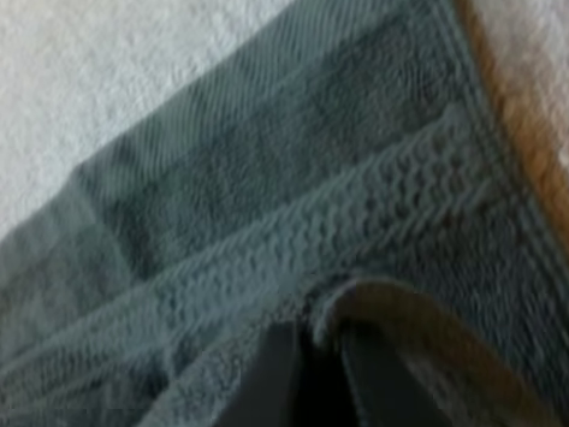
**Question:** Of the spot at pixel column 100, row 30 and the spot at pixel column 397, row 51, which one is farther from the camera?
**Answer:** the spot at pixel column 100, row 30

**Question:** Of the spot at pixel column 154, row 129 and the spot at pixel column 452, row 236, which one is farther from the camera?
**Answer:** the spot at pixel column 154, row 129

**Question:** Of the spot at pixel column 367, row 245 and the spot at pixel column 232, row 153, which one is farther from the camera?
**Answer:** the spot at pixel column 232, row 153

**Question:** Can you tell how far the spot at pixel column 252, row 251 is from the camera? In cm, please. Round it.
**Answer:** 16cm

